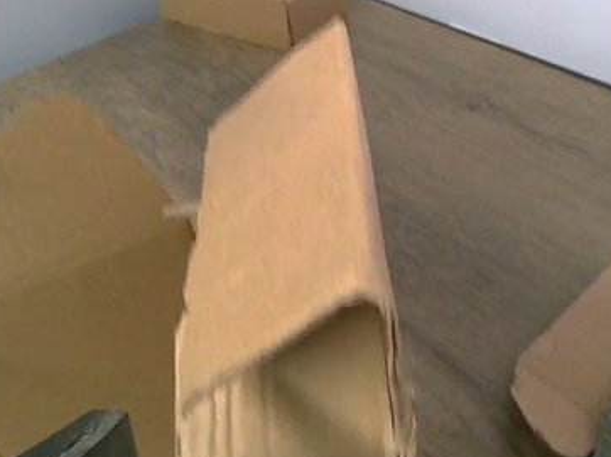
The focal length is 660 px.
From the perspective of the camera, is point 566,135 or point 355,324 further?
point 566,135

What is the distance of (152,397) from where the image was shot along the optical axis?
0.797 ft

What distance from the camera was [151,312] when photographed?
0.719 ft

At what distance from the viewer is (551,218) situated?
1.413 ft

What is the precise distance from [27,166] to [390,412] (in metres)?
0.118

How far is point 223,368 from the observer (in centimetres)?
11.6

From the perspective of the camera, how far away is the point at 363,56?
24.42 inches

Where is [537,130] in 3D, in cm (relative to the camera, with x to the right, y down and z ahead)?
(18.2, -7.7, 50.3)

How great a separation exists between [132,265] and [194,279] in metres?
0.066

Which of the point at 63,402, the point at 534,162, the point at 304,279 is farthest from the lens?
the point at 534,162

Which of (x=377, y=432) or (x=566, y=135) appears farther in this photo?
(x=566, y=135)

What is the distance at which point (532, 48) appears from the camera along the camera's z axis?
60.7 cm

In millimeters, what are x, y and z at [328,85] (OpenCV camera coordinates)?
(5, -32, 145)

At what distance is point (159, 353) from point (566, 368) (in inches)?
8.69

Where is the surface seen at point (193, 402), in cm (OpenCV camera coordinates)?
(-2.0, 3.1, 12.0)

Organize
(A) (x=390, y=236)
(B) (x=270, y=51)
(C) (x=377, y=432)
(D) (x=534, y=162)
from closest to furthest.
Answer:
(C) (x=377, y=432) < (A) (x=390, y=236) < (D) (x=534, y=162) < (B) (x=270, y=51)

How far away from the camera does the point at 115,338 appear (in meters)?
0.221

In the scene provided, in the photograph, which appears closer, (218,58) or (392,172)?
(392,172)

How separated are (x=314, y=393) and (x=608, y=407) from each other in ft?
0.781

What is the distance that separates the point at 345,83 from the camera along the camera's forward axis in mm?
141

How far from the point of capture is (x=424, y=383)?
0.354 metres

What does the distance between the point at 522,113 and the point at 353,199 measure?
0.449 m

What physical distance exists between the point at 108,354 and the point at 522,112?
40.9 centimetres
